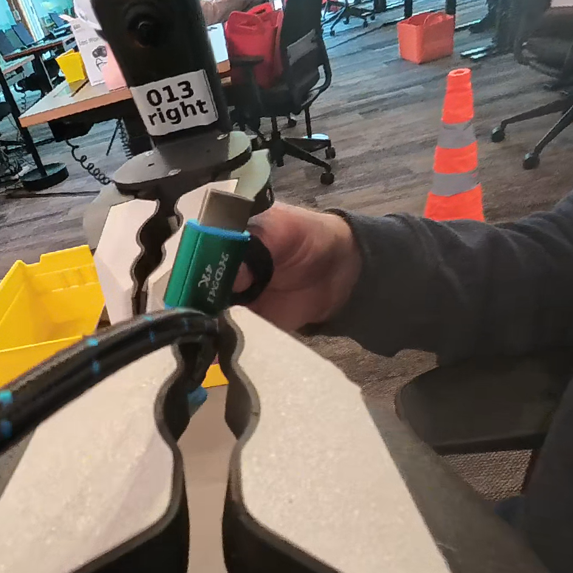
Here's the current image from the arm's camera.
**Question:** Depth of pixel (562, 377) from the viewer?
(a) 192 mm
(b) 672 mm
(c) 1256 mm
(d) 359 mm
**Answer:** d

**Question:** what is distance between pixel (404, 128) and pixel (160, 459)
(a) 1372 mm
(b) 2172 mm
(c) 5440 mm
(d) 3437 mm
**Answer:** d

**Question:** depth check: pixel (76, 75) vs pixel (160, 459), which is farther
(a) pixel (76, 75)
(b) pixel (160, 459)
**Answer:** a

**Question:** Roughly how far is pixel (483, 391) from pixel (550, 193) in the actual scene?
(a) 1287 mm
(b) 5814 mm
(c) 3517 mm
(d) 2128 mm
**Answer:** d

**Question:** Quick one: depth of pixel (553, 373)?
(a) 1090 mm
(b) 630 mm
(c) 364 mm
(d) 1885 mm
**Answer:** c

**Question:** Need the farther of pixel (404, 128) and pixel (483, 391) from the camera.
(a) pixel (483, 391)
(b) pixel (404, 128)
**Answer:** b

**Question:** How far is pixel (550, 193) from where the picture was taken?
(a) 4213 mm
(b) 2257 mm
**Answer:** b

